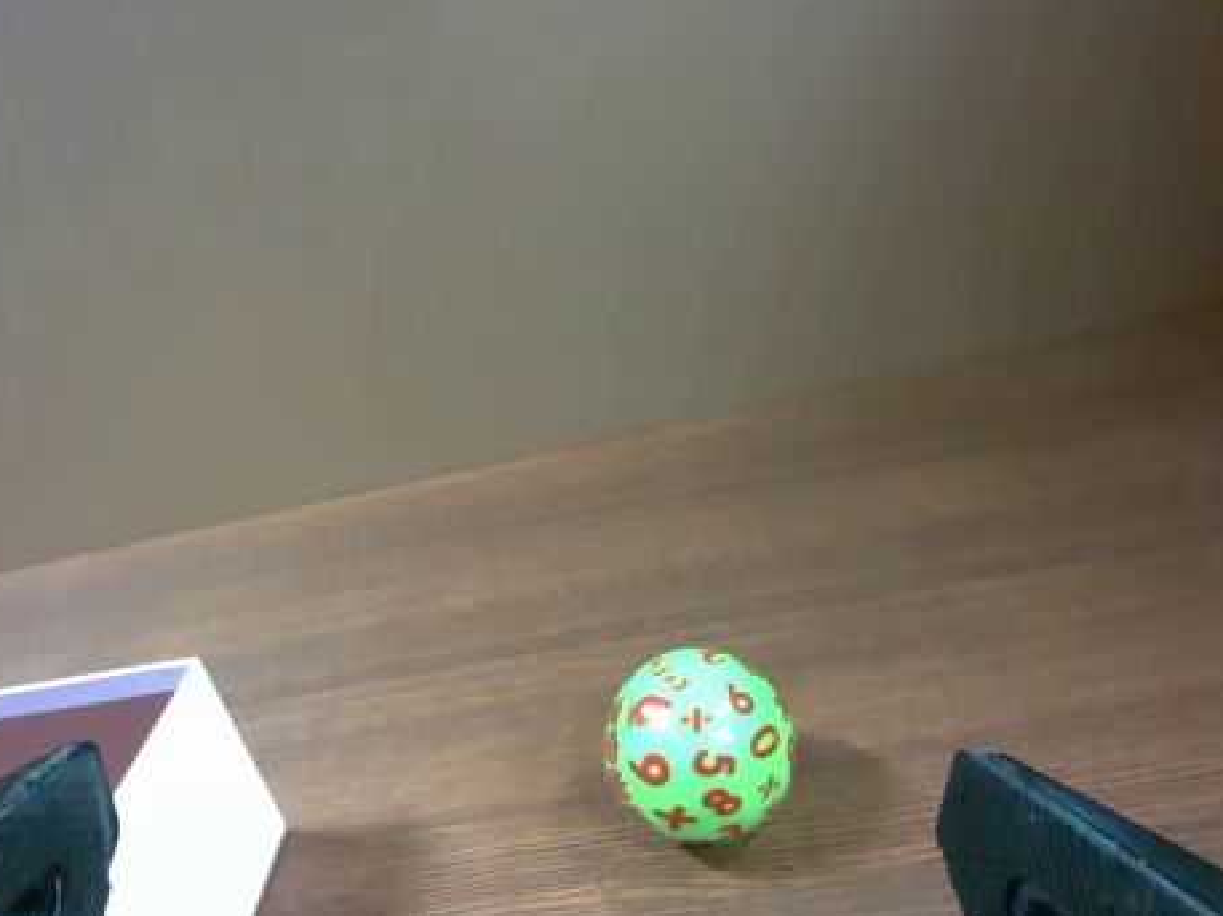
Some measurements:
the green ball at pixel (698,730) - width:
6.0 cm
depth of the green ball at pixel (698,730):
27.7 cm
